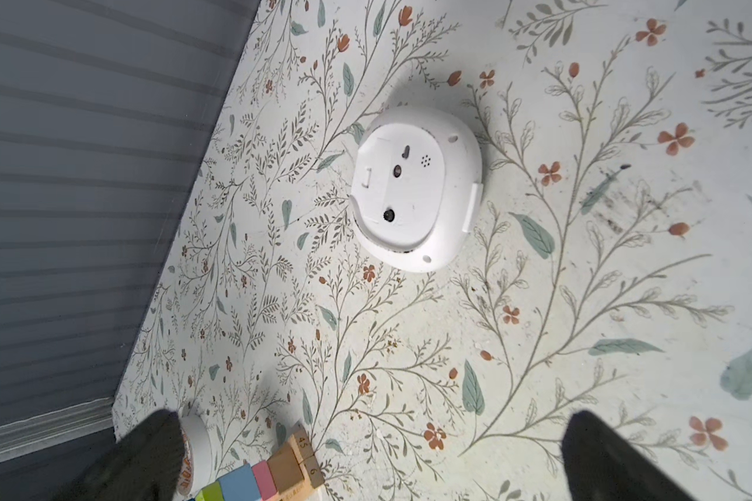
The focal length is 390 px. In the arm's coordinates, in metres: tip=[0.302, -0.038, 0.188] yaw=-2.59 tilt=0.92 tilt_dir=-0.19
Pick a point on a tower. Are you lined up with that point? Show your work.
Tower: at (251, 485)
Spot straight below the gripper: (586, 324)
Error right in the image: about -0.258 m
Error up in the image: about -0.151 m
Image right, in the arm's axes = (cos(yaw), sin(yaw)) = (cos(-2.59), sin(-2.59)) = (-0.852, -0.524)
Image up, in the arm's axes = (-sin(yaw), cos(yaw)) = (0.524, -0.852)
Move = error right * image right + error up * image up = -0.258 * (-0.852, -0.524) + (-0.151) * (0.524, -0.852) = (0.141, 0.264) m
New position = tip + move = (0.302, -0.038) + (0.141, 0.264) = (0.443, 0.226) m
Distance to move = sqrt(0.141^2 + 0.264^2) = 0.299 m
Lined up (within 0.02 m)? 0.299 >= 0.02, so no
